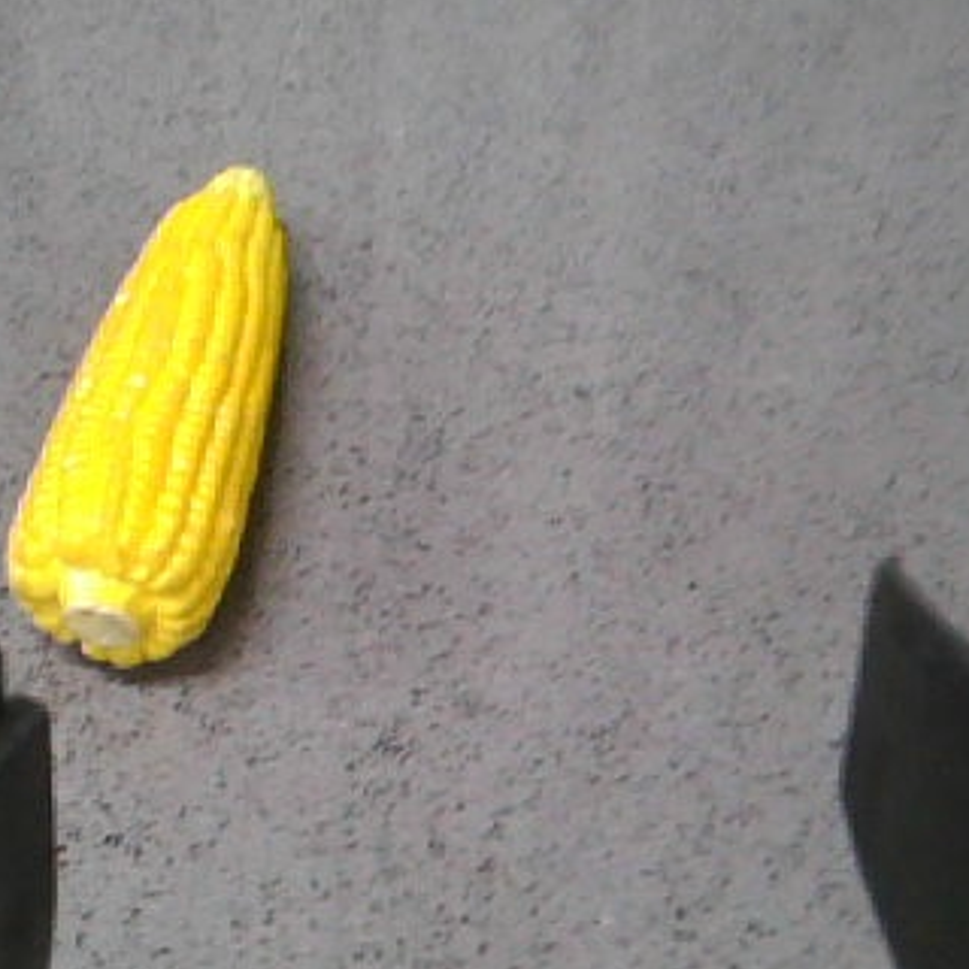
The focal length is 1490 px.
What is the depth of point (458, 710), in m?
0.356
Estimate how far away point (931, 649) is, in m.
0.103
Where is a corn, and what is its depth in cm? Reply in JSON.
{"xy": [128, 528], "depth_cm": 33.4}
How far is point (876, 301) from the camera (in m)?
0.487
